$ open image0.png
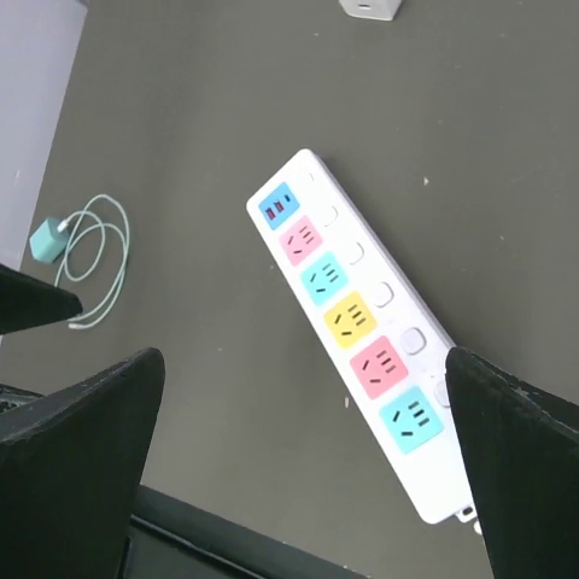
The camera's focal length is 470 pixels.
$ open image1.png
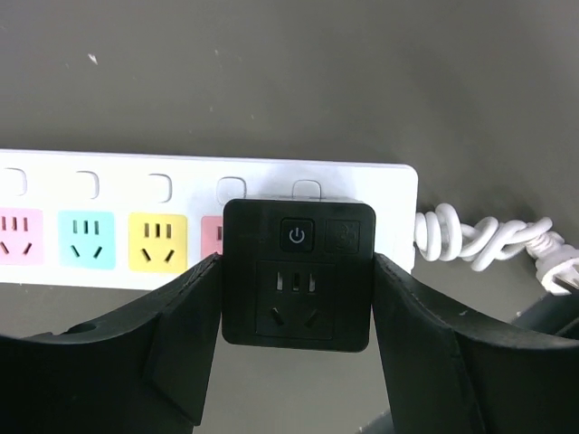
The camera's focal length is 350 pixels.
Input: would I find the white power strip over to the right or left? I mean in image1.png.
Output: Left
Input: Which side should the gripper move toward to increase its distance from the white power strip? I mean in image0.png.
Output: Left
